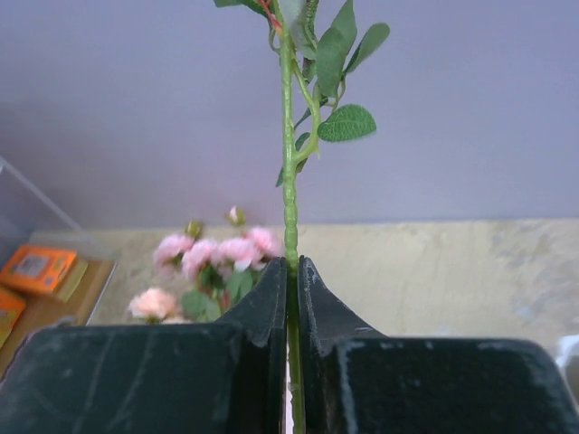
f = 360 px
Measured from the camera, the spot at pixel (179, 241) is 561 mm away.
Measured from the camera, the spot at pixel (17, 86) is 429 mm away.
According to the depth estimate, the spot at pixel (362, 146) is 451 mm from the camera.
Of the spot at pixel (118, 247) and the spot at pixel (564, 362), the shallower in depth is the spot at pixel (564, 362).
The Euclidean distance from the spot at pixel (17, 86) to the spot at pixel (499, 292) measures 673 mm.
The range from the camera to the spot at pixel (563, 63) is 339 mm.
